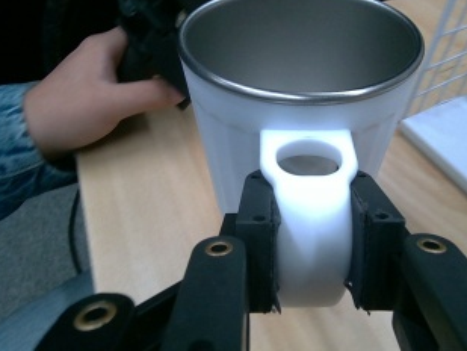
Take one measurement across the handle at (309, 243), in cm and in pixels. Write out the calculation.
Real span: about 4.7 cm
Edge pixels: (309, 132), (309, 306)
Span in pixels = 306 - 132 = 174 px
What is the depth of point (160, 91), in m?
0.240
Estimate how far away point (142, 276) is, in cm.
20.3
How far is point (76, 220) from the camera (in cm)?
99.9
